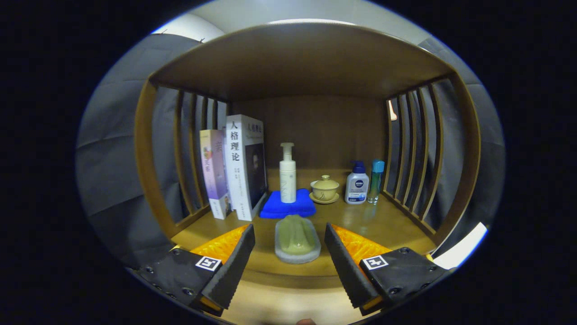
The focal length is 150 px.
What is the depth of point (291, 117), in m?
0.437
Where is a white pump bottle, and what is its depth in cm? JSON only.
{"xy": [287, 166], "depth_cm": 37.1}
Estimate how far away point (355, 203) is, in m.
0.382
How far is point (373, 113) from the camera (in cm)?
39.7
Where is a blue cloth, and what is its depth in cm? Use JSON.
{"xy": [277, 209], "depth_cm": 33.8}
